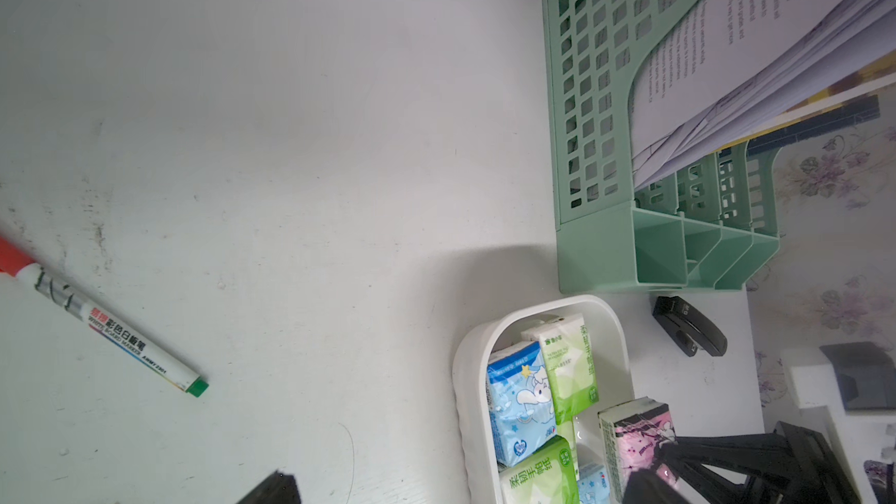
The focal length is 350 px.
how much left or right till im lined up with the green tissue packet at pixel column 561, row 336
About 79 mm to the right, I think.
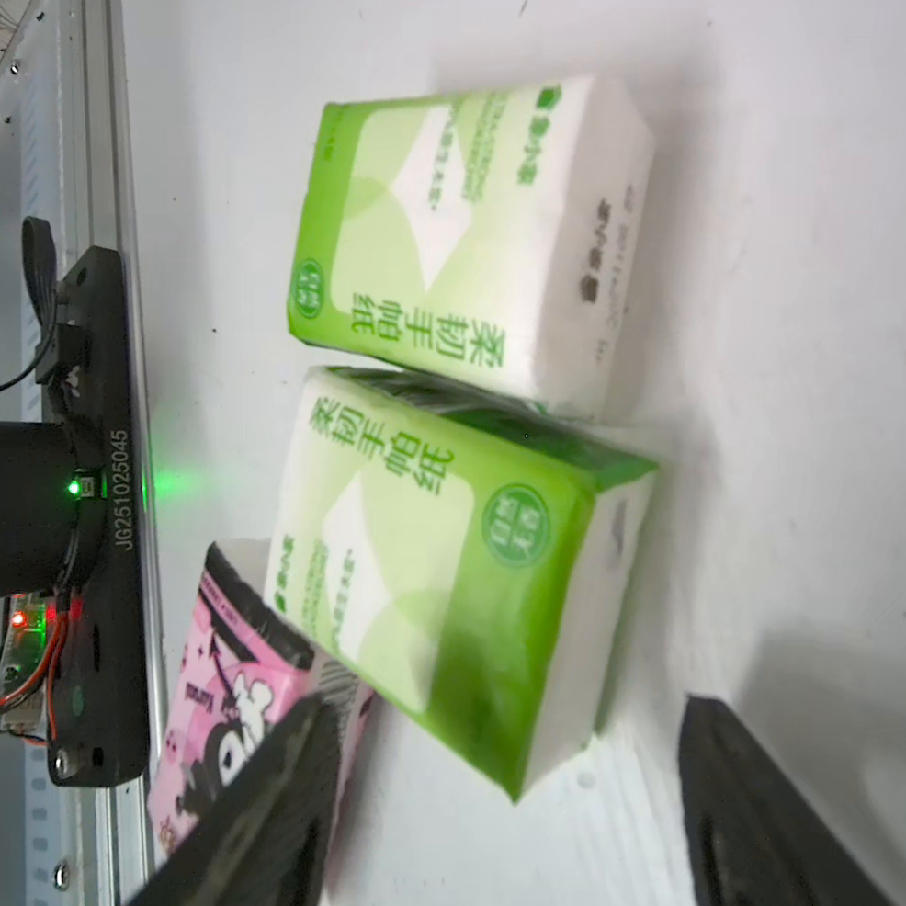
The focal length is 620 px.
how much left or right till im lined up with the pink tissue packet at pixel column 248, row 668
About 55 mm to the left, I think.
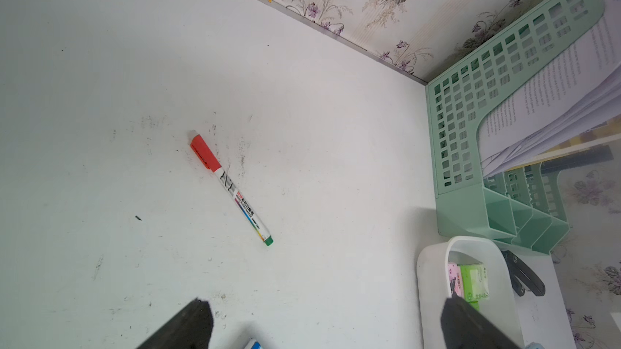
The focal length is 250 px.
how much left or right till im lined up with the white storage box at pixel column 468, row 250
About 250 mm to the right, I think.
